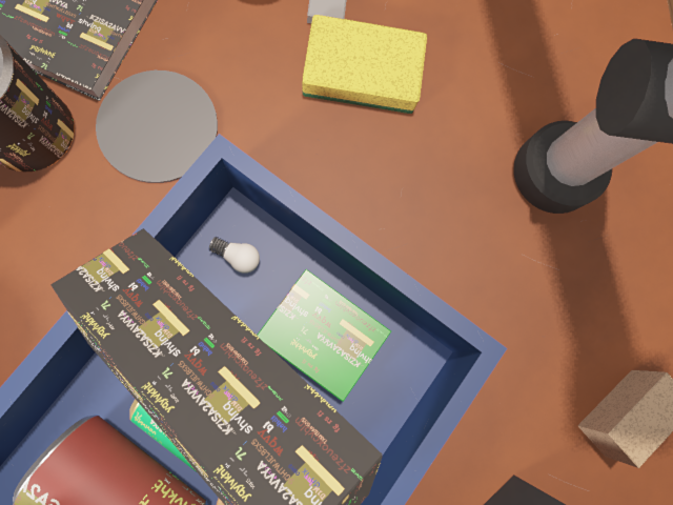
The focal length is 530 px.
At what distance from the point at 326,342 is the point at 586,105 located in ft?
1.088

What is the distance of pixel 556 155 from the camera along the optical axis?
0.434 meters

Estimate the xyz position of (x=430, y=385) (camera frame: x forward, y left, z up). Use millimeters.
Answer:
(440, -78, -110)

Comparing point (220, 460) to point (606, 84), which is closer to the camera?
point (220, 460)

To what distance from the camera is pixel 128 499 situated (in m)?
0.346

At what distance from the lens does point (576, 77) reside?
0.507 meters

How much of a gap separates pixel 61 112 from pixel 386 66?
0.893 ft

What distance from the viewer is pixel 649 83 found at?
30.6cm

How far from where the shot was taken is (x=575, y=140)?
405 mm

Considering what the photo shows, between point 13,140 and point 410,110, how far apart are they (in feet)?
1.053

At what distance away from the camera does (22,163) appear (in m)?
0.428

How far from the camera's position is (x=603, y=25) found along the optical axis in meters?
0.519

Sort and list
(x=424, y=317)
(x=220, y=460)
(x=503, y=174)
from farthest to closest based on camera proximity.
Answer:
(x=503, y=174), (x=424, y=317), (x=220, y=460)

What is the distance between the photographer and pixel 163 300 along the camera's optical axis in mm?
317

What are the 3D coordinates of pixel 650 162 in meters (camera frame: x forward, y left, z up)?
(0.497, -0.293, 0.084)

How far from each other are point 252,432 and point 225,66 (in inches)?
13.36
